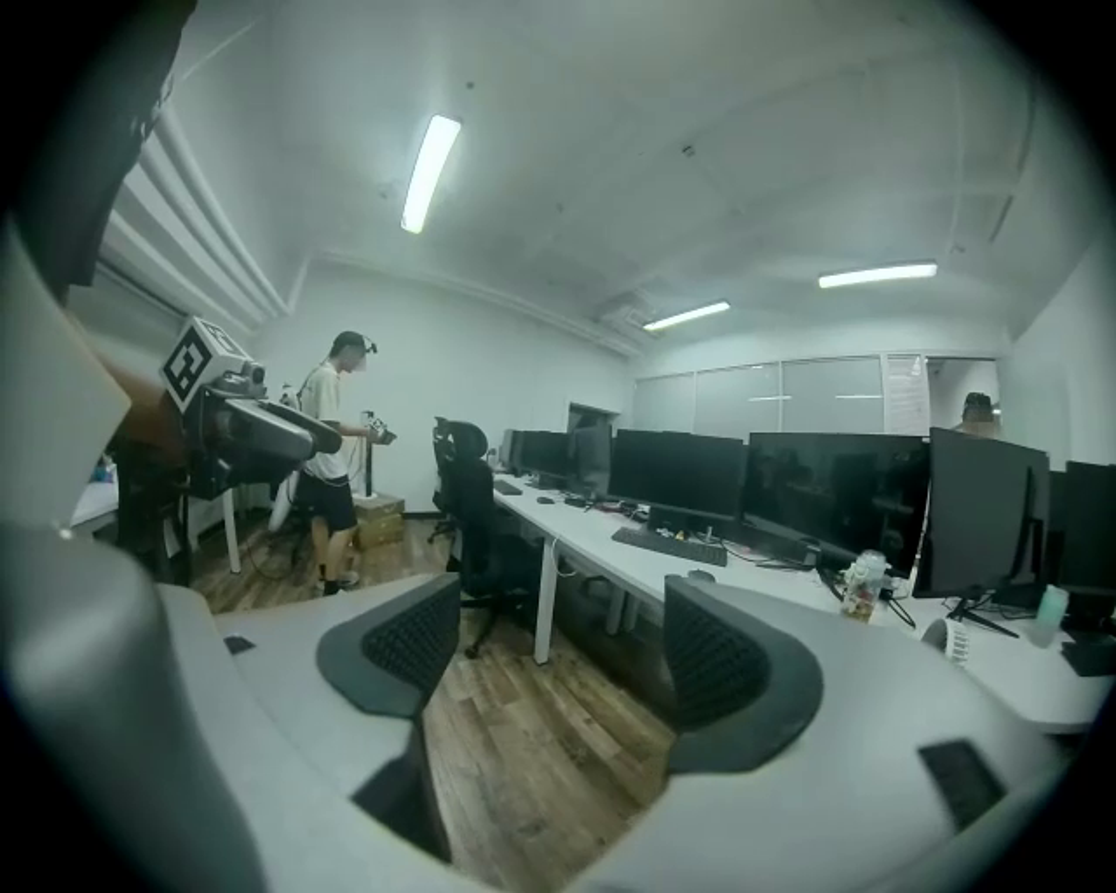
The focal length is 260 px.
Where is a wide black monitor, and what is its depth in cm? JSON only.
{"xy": [665, 470], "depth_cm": 106.4}
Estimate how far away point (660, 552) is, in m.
0.863
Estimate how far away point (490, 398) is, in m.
3.266
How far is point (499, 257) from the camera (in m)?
2.876
